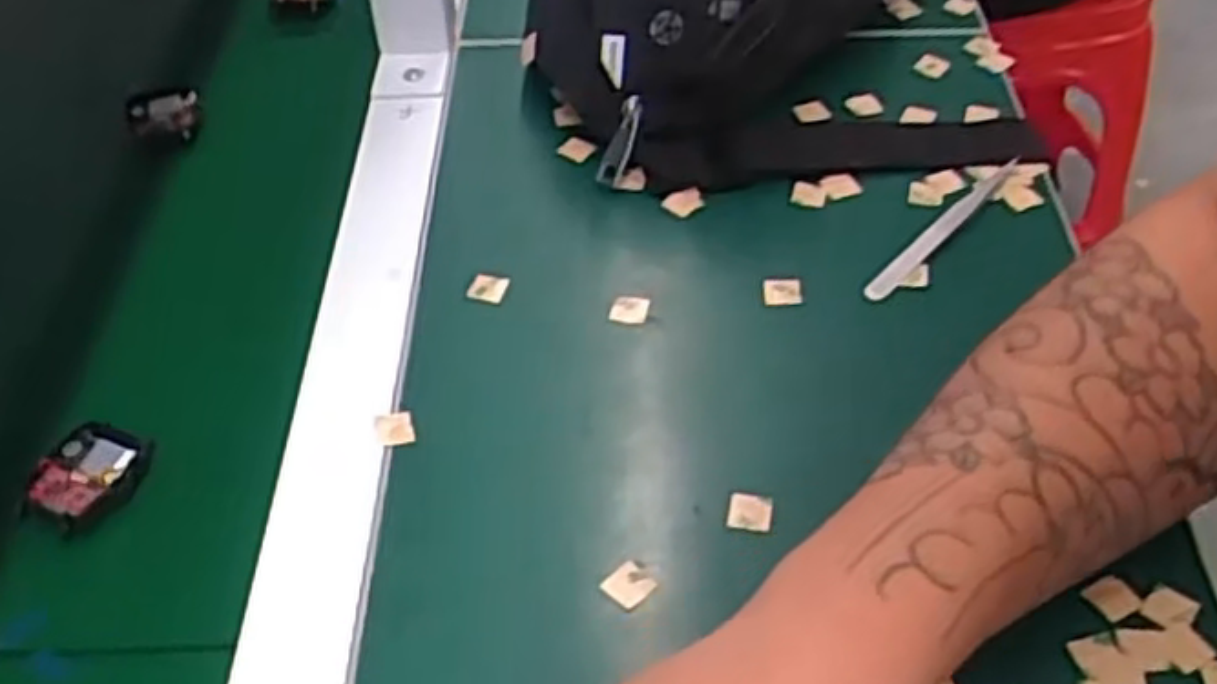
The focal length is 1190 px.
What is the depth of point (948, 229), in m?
0.550
